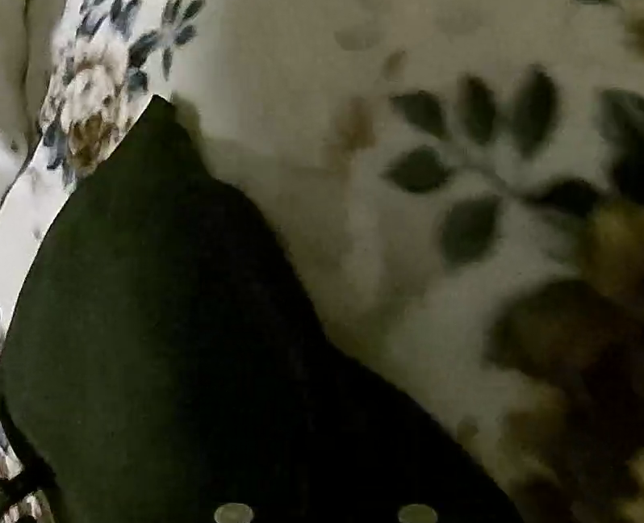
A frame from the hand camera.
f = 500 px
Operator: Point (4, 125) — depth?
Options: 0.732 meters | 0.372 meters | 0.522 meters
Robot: 0.372 meters
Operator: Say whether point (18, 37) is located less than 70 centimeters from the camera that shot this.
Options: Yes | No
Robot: Yes
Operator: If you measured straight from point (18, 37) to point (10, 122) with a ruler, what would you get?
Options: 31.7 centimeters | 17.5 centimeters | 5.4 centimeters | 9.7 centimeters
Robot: 9.7 centimeters
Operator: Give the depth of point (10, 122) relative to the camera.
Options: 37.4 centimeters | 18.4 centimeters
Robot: 37.4 centimeters
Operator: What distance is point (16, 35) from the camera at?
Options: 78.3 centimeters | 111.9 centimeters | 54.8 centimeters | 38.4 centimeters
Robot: 38.4 centimeters
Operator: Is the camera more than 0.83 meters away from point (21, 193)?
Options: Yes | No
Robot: No
